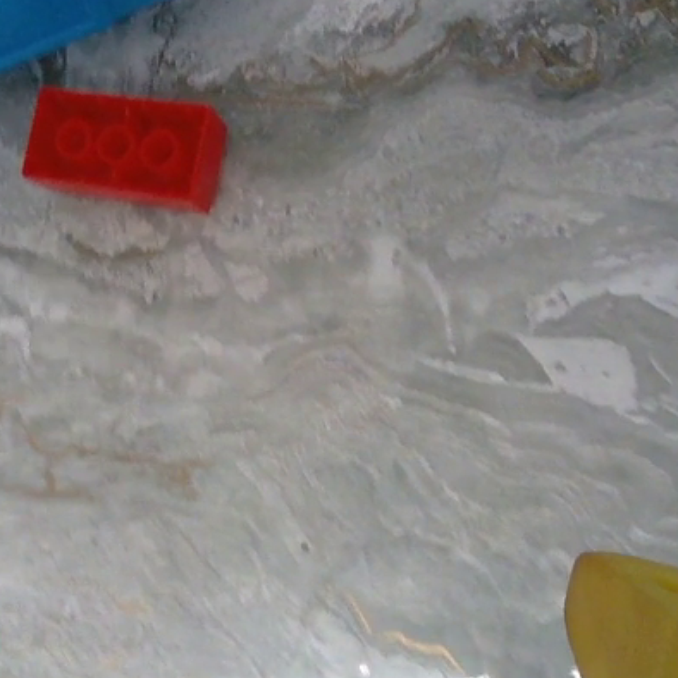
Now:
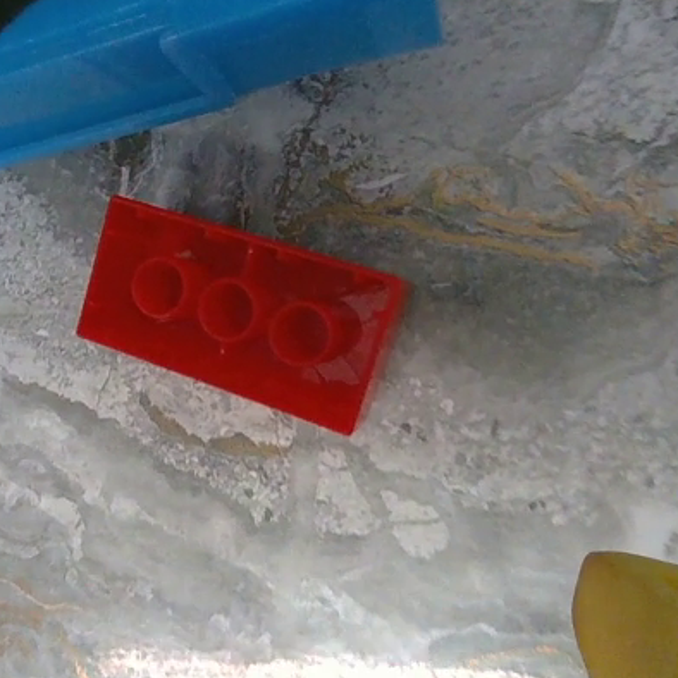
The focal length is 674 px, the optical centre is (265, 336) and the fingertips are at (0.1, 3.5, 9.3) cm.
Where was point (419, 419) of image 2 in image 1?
[243, 213]
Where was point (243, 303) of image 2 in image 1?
[124, 139]
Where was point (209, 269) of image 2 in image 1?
[102, 122]
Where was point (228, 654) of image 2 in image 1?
[134, 399]
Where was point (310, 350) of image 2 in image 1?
[165, 156]
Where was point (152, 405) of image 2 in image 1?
[74, 240]
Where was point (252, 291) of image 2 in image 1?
[128, 131]
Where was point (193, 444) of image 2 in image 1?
[103, 260]
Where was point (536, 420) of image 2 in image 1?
[311, 199]
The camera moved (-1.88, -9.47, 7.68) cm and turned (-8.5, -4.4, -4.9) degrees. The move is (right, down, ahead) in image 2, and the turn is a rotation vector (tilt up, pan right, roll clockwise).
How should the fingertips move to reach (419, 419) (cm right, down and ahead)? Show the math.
Match in image 1: (243, 213)
Lens distortion: small
Corrected for the turn = (243, 213) rotated by (8.5, 4.4, 4.9) degrees = (310, 107)
Disparity in y = 107 - 419 = -312 px
Pixels from centre = 107 - 336 = -229 px
Depth = (focal length * move down - pixels from centre * move ahead) / disparity = (674 * (-9.47) - (-229) * 7.68) / (-312) = (-6382.78 - (-1758.72)) / (-312) = -4624.06 / (-312) = 14.8 cm
Right of the camera = (x - centre x) * depth / focal length = (419 - 265) * 14.8 / 674 = 3.4 cm
Down from the camera = (y - centre y) * depth / focal length = (419 - 336) * 14.8 / 674 = 1.8 cm
Offset = (right, down, depth) - fingertips = (3.4, 1.8, 14.8) - (0.1, 3.5, 9.3) = (3.3, -1.7, 5.5) cm
Would the fingertips close on that exact spot? no
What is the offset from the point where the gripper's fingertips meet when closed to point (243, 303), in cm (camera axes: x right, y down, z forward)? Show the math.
Match in image 1: (124, 139)
Lens distortion: small
Corrected for the turn = (124, 139) rotated by (8.5, 4.4, 4.9) degrees = (193, 18)
Disparity in y = 18 - 303 = -285 px
Pixels from centre = 18 - 336 = -318 px
Depth = (focal length * move down - pixels from centre * move ahead) / disparity = (674 * (-9.47) - (-318) * 7.68) / (-285) = (-6382.78 - (-2442.24)) / (-285) = -3940.54 / (-285) = 13.8 cm
Right of the camera = (x - centre x) * depth / focal length = (243 - 265) * 13.8 / 674 = -0.5 cm
Down from the camera = (y - centre y) * depth / focal length = (303 - 336) * 13.8 / 674 = -0.7 cm
Offset = (right, down, depth) - fingertips = (-0.5, -0.7, 13.8) - (0.1, 3.5, 9.3) = (-0.6, -4.2, 4.5) cm
Would the fingertips close on that exact spot? no
